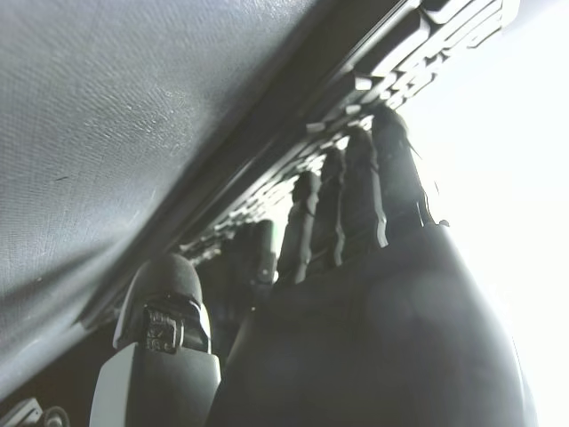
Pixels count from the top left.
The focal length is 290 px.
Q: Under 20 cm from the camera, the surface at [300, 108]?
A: yes
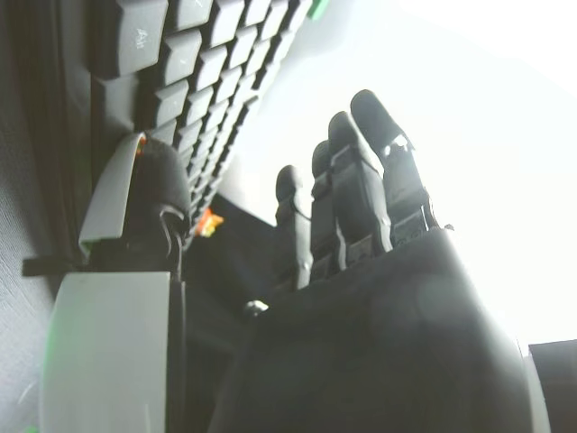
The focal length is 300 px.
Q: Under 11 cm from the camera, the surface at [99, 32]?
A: yes
